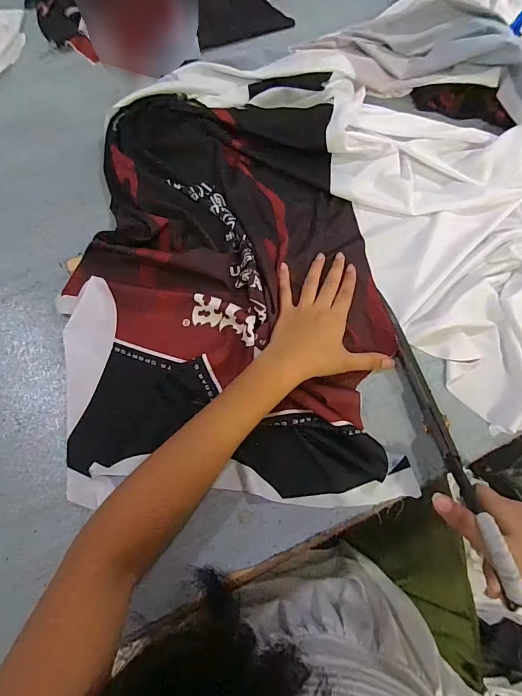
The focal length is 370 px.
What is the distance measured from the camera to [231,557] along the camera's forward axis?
347mm

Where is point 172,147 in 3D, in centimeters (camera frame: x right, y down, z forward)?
(-11.6, -26.3, 47.2)

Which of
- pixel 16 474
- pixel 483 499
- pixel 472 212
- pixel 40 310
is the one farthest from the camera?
pixel 472 212

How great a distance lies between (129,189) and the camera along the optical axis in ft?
1.44

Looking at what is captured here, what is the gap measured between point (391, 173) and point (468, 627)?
56.8 centimetres

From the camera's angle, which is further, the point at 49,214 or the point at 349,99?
the point at 349,99

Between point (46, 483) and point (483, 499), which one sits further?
point (46, 483)

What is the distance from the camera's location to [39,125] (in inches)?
18.98

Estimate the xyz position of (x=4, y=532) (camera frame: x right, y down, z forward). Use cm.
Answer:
(-23.6, 16.8, 35.1)

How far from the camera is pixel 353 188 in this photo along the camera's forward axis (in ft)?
1.50

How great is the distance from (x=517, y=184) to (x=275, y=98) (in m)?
0.33

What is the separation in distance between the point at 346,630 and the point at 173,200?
1.629 feet

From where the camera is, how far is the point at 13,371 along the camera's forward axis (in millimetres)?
388

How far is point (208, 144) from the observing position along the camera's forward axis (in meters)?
0.48

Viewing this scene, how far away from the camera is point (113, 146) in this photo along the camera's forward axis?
1.503ft

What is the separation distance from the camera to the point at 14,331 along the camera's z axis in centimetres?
40.3

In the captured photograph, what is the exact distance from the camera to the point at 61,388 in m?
0.39

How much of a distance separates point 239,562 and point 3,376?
298 millimetres

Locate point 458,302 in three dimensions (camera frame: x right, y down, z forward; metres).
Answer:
(0.220, -0.052, 0.418)

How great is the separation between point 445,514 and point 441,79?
1.802ft

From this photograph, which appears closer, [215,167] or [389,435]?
[389,435]

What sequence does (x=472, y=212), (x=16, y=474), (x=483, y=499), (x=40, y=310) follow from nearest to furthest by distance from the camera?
(x=483, y=499)
(x=16, y=474)
(x=40, y=310)
(x=472, y=212)

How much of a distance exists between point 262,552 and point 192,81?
57.6 centimetres
